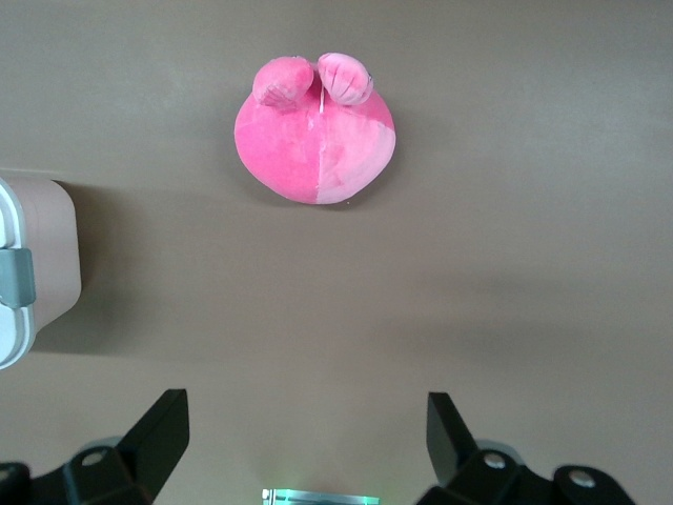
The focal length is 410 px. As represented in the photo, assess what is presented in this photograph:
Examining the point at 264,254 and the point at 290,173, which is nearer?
the point at 290,173

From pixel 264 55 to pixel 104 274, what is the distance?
15.18 inches

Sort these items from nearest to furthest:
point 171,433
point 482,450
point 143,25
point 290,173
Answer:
1. point 482,450
2. point 171,433
3. point 290,173
4. point 143,25

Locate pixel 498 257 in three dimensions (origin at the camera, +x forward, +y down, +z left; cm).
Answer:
(58.5, 0.4, -23.0)

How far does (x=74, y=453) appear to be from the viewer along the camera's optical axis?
65.7 cm

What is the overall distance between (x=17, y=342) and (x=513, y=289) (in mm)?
635

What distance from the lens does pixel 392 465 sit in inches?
25.96

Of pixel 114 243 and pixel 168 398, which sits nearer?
pixel 168 398

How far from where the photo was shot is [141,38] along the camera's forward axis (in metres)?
0.525

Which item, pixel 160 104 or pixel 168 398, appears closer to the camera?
pixel 168 398

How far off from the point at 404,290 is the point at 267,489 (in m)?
0.406

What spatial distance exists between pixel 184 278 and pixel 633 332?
0.676 metres

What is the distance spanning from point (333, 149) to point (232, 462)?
0.533 metres

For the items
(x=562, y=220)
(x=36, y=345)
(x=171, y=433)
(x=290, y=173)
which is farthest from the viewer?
(x=36, y=345)

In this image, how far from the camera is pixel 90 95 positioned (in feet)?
1.771

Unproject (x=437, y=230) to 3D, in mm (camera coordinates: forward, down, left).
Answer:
(578, -33, -140)

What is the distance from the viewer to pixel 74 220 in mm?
554

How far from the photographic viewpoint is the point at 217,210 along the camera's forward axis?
57.3 cm

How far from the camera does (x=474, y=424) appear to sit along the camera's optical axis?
0.642 m

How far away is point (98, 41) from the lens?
0.526m

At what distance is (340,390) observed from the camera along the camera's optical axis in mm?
631

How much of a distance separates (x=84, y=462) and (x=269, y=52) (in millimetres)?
529

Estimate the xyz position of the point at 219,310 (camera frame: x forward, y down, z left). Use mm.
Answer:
(604, 84, 178)
